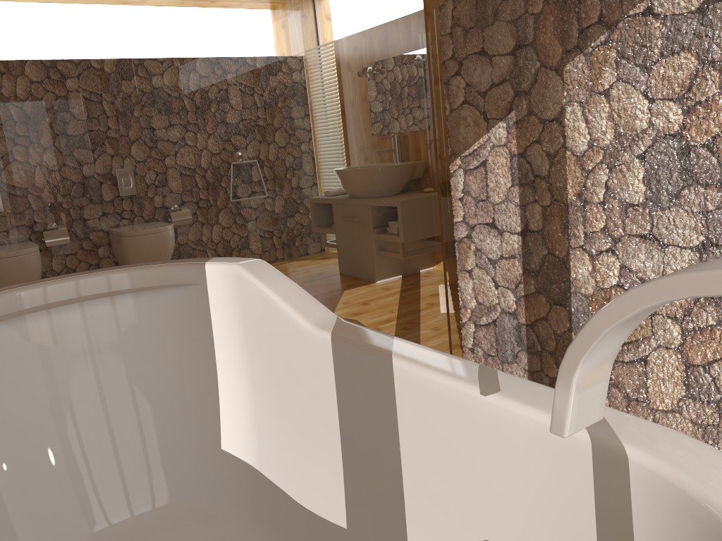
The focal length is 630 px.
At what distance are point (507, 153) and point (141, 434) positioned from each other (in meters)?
1.43

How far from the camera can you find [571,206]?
193 centimetres

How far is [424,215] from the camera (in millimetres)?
3991

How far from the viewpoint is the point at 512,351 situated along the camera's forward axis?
2.27 m

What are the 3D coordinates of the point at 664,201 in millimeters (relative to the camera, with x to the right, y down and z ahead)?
(817, -187, 1684)

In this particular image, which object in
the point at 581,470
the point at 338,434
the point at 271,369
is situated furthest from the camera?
the point at 271,369

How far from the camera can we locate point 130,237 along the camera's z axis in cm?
427

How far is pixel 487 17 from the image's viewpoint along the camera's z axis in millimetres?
2056

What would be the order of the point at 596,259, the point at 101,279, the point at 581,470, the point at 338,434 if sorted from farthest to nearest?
the point at 596,259
the point at 101,279
the point at 338,434
the point at 581,470

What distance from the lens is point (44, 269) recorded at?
4390 mm

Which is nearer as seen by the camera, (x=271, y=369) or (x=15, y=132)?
(x=271, y=369)

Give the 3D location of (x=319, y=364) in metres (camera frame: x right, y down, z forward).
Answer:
(-0.08, 0.19, 1.27)

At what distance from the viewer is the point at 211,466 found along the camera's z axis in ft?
5.35

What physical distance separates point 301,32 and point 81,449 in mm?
4474

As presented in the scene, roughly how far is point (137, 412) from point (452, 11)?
65.2 inches

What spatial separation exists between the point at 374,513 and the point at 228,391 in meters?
0.62

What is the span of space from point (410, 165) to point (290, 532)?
3.14 metres

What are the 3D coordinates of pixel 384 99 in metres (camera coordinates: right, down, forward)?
(0.17, -1.25, 4.58)

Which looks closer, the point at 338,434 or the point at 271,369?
the point at 338,434

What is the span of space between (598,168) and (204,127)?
147 inches

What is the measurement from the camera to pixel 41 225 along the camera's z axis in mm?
4349

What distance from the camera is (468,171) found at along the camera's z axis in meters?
2.27

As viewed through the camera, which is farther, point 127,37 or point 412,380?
point 127,37
